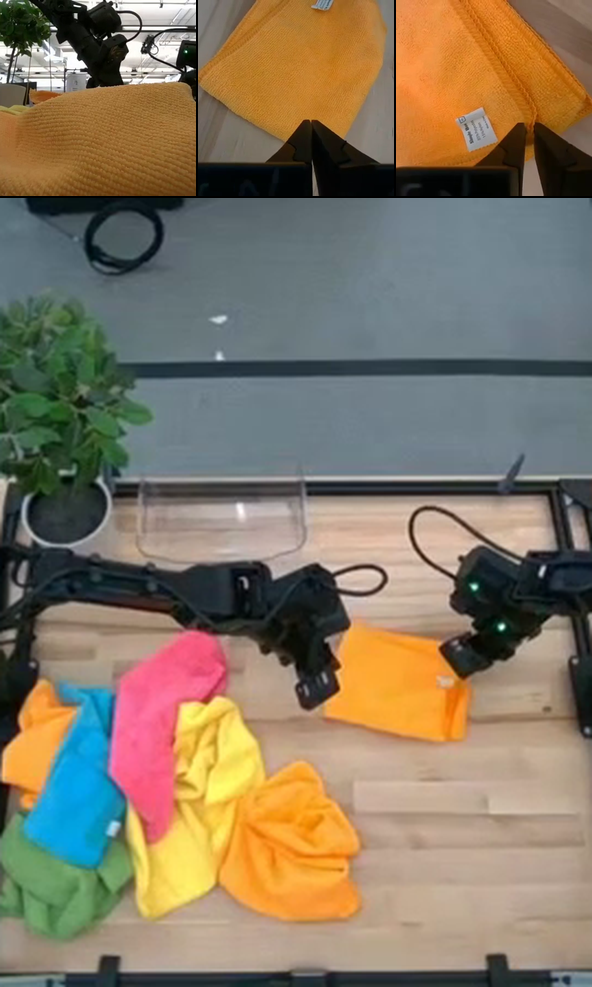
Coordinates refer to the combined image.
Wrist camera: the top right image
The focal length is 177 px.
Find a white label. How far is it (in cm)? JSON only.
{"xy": [475, 128], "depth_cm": 13.4}
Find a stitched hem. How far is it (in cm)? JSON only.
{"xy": [524, 106], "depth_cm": 11.8}
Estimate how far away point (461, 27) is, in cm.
12.6
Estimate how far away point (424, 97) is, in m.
0.148
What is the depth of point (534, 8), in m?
0.107
